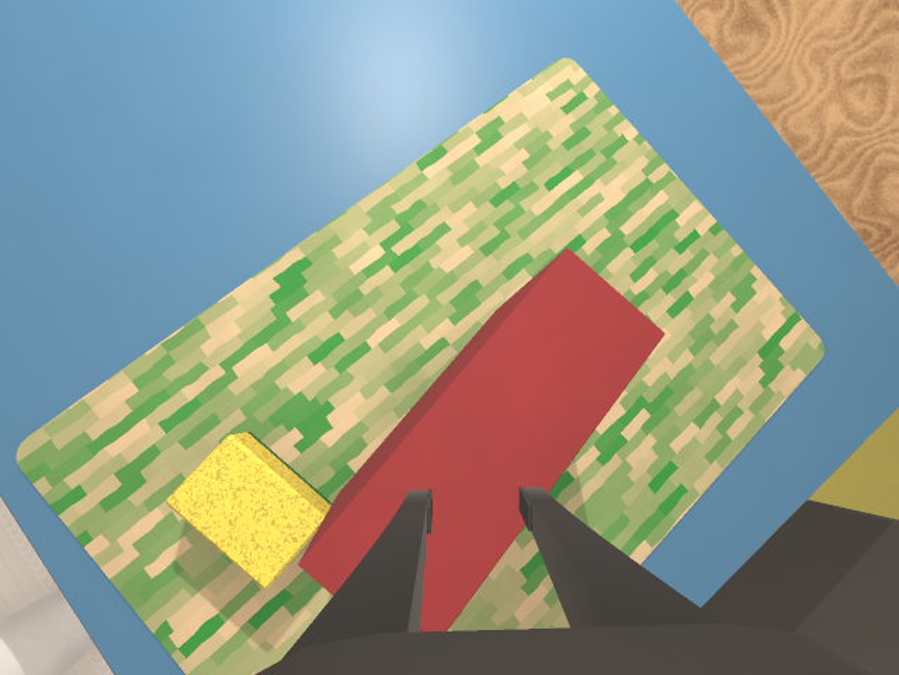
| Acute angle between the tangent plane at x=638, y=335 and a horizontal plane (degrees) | 0 deg |
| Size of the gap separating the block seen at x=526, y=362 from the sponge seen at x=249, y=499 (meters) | 0.008 metres |
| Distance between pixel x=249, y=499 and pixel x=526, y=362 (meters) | 0.204 metres |
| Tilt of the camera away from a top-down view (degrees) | 12 deg |
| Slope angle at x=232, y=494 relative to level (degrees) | 0 deg |
